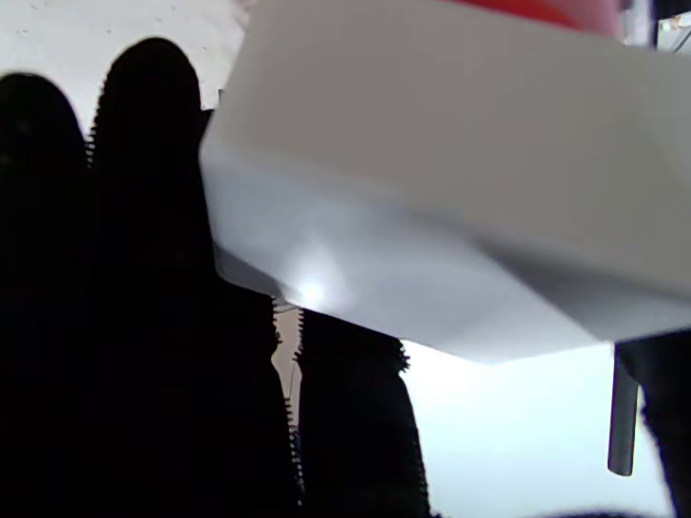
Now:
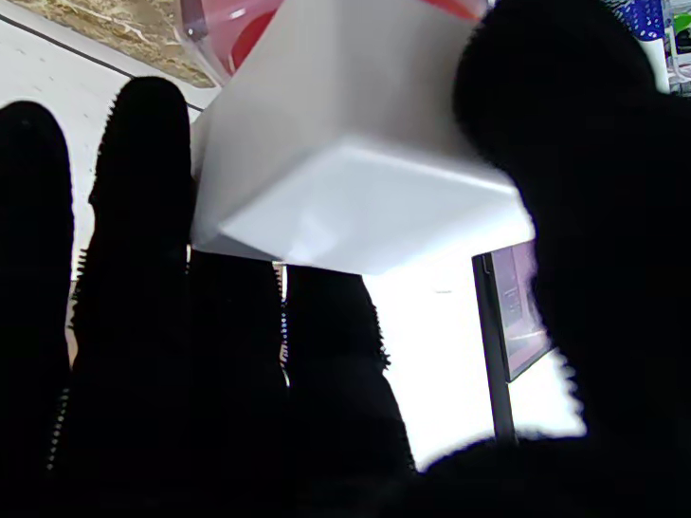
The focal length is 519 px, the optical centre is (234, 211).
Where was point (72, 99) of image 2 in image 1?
[192, 30]
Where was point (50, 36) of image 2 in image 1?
out of view
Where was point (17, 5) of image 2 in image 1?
out of view
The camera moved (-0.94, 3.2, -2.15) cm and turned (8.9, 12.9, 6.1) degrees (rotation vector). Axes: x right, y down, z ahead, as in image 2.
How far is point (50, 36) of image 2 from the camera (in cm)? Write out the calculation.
Same point in image 1: out of view, so can't triangulate
Estimated depth ≈ 66.3 cm
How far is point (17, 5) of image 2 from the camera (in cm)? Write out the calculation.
Same point in image 1: out of view, so can't triangulate
Estimated depth ≈ 63.3 cm
